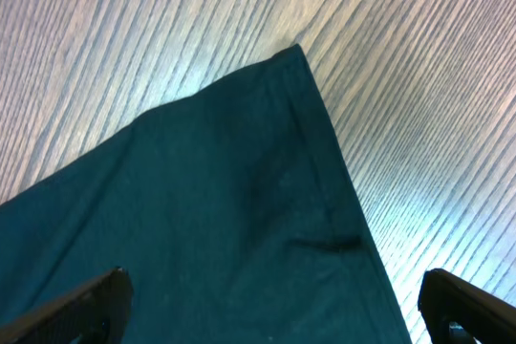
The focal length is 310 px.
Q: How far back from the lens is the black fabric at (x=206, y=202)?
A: 22.8 centimeters
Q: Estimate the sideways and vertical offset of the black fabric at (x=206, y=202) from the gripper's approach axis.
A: Left by 5.1 centimeters / down by 4.5 centimeters
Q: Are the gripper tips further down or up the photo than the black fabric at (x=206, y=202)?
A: Down
